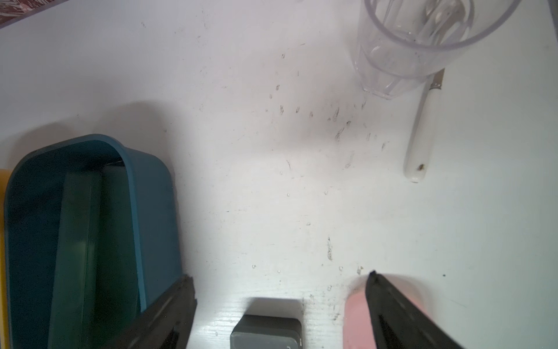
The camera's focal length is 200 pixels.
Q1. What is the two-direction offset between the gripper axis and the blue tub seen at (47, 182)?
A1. left 26.8cm, down 2.1cm

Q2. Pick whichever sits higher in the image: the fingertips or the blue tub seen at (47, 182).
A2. the blue tub seen at (47, 182)

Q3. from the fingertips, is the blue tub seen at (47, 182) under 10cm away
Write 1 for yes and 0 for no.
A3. 0

